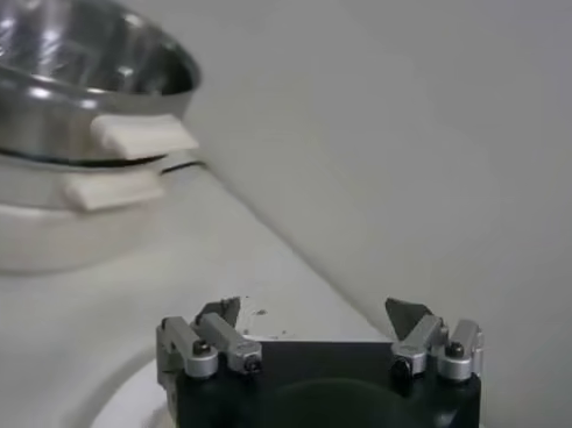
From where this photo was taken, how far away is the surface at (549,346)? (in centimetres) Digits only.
42.2
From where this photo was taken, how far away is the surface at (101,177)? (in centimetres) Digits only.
35.3
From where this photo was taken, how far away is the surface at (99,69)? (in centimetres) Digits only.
48.9
